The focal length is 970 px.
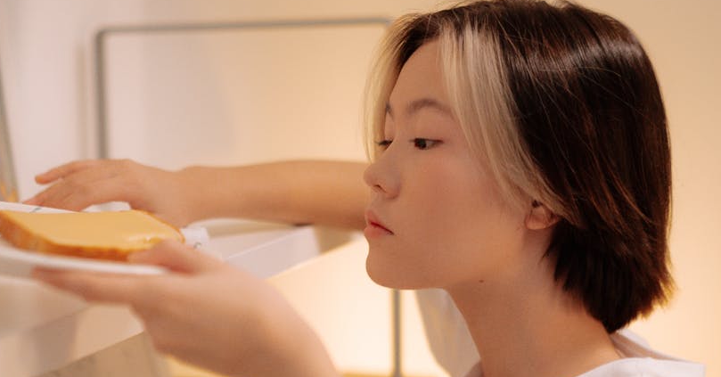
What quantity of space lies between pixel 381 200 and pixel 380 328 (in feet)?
2.55

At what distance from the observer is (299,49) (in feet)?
4.78

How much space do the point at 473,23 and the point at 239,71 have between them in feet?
2.40

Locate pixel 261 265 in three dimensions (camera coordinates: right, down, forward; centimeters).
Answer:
(-9, 7, 83)

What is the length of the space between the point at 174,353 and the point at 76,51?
73cm

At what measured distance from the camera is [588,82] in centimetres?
76

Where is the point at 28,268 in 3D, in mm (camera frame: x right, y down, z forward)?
(-173, 42, 501)

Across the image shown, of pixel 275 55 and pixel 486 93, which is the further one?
pixel 275 55

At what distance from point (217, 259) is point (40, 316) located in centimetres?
11

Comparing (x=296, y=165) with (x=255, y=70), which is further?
(x=255, y=70)

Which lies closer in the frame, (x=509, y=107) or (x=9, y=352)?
(x=9, y=352)

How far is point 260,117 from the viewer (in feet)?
4.81

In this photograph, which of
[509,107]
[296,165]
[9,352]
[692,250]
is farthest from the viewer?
[692,250]

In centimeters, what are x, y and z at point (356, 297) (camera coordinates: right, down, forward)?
(-1, 17, 152)

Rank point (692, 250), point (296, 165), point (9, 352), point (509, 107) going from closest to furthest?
point (9, 352), point (509, 107), point (296, 165), point (692, 250)

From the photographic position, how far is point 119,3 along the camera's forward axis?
50.3 inches

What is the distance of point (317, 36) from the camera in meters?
1.45

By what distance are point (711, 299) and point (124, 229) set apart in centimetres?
99

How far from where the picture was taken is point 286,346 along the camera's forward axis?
569mm

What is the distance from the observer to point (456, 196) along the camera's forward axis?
743 millimetres

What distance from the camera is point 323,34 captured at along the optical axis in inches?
57.0

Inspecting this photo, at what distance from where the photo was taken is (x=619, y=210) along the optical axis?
781 millimetres

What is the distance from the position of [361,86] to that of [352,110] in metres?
0.04
